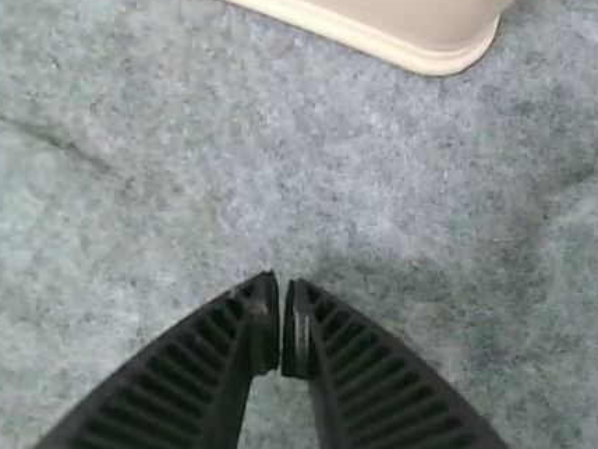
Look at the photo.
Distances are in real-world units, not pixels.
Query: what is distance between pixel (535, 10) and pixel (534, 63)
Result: Around 0.016m
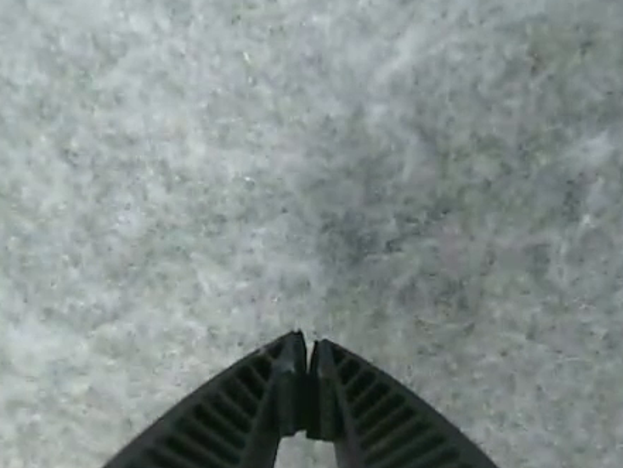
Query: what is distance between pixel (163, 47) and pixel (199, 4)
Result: Around 0.012m
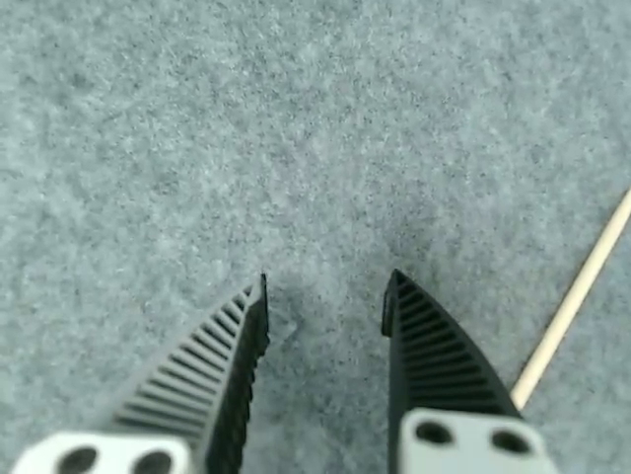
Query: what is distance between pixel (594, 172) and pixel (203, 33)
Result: Around 0.162m
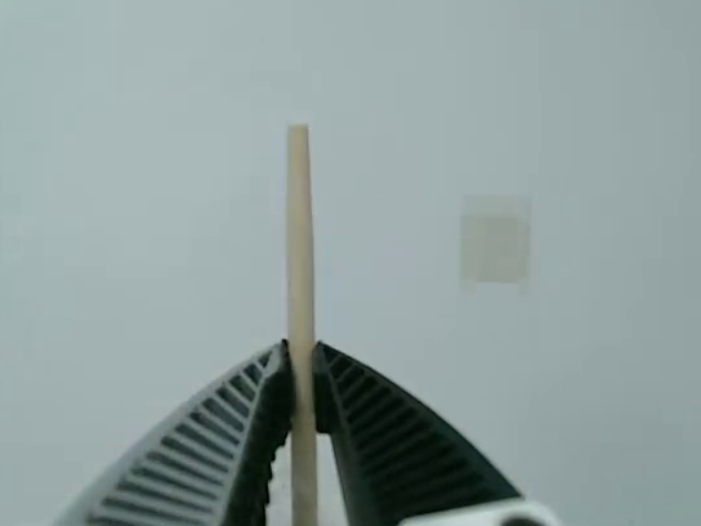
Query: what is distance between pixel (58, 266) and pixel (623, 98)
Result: Around 0.428m
